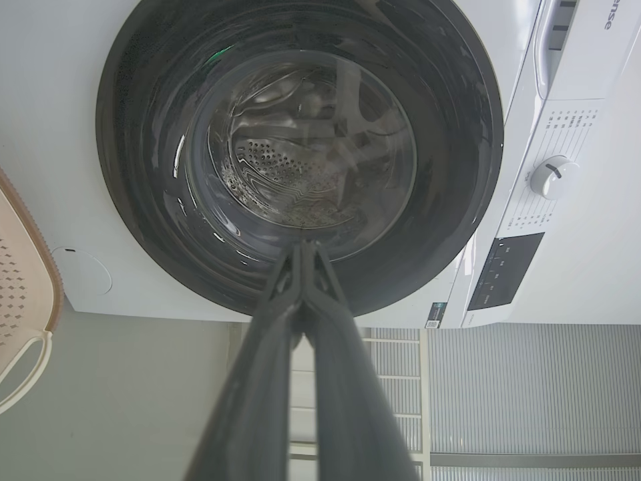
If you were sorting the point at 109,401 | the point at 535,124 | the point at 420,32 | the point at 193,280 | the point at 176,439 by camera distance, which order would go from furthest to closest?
the point at 176,439 > the point at 109,401 > the point at 193,280 > the point at 535,124 > the point at 420,32

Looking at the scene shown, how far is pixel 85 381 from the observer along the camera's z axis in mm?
686

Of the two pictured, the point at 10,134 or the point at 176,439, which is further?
the point at 176,439

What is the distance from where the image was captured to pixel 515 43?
0.348 meters

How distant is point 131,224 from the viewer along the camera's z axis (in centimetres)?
44.3

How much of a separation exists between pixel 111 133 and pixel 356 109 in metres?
0.307

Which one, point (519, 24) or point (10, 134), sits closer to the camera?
point (519, 24)

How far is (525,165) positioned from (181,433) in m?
1.313

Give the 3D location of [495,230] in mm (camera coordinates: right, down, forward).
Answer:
(261, -15, 494)

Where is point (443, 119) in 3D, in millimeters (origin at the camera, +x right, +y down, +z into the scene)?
(140, -139, 374)

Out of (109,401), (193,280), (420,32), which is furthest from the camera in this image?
(109,401)

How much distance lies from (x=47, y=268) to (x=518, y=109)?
2.096 feet

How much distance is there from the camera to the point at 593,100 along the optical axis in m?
0.396

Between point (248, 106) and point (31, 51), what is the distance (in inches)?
10.46

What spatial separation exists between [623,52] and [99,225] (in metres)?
0.739

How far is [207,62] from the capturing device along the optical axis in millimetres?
359

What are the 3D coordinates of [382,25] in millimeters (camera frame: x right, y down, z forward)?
(62, -217, 322)

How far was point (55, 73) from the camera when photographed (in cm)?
37.2

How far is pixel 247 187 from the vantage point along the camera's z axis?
51.5cm

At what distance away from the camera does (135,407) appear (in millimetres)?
874

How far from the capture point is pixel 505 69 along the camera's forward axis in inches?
14.28

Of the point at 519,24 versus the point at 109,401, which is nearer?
the point at 519,24
